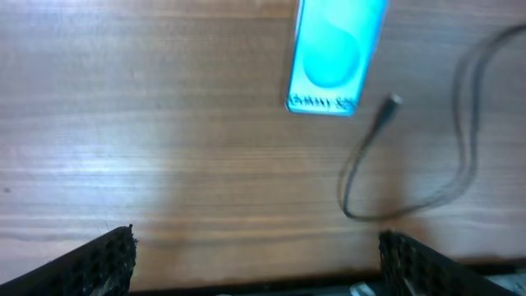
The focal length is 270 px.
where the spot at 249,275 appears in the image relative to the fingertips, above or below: Below.
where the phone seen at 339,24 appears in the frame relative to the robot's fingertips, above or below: Above.
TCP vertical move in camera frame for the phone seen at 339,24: Up.
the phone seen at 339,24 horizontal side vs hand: Right.
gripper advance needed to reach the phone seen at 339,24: 160 mm.
